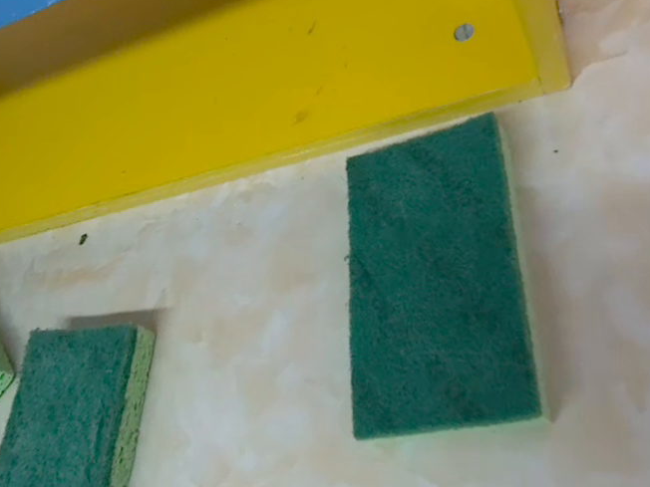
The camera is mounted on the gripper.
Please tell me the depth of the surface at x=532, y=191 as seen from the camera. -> about 27.5 cm
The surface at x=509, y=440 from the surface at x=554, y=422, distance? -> about 1.7 cm
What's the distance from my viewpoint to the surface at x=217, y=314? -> about 33.1 cm
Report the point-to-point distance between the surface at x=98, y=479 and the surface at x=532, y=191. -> about 21.9 cm
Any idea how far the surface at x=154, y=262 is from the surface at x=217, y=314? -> about 5.8 cm
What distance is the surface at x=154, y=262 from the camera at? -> about 36.6 cm
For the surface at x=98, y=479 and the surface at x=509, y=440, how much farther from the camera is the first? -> about 5.9 cm
